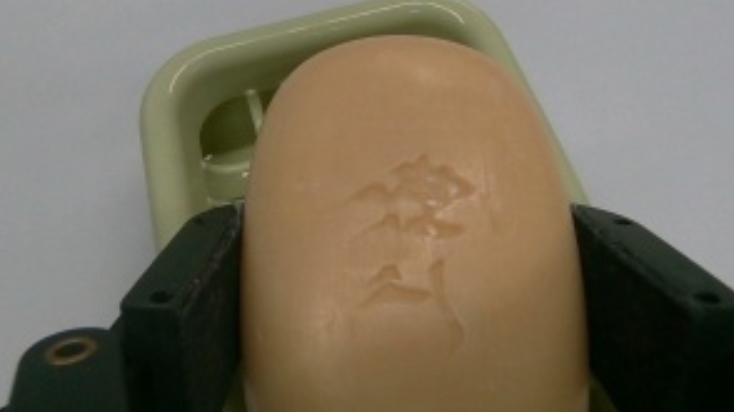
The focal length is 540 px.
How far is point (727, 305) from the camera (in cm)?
6.5
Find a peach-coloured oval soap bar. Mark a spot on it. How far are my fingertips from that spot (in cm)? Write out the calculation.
Where the fingertips would meet: at (395, 248), depth: about 11.4 cm
Peach-coloured oval soap bar: at (418, 365), depth: about 7.1 cm
Forward = object depth - fingertip depth = 7.1 - 11.4 = -4.3 cm
Right of the fingertips: about -0.1 cm
Down from the fingertips: about 1.3 cm
Straight-line distance = sqrt(forward^2 + right^2 + down^2) = sqrt((-4.3)^2 + (-0.1)^2 + 1.3^2) = 4.5 cm
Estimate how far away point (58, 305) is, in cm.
13.5
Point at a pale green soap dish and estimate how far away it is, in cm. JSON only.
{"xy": [210, 88], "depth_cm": 12.8}
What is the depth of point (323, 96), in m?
0.089
